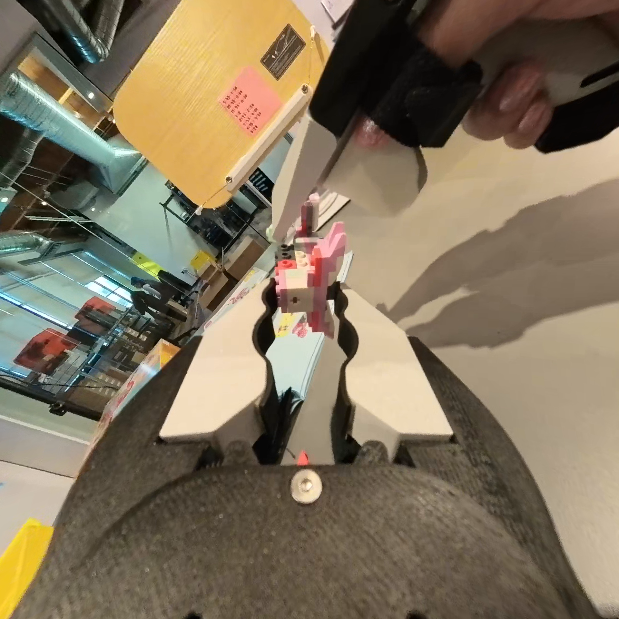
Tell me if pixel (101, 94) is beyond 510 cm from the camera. No
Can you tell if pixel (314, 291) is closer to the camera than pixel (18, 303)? Yes
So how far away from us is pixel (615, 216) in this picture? 14.7 cm
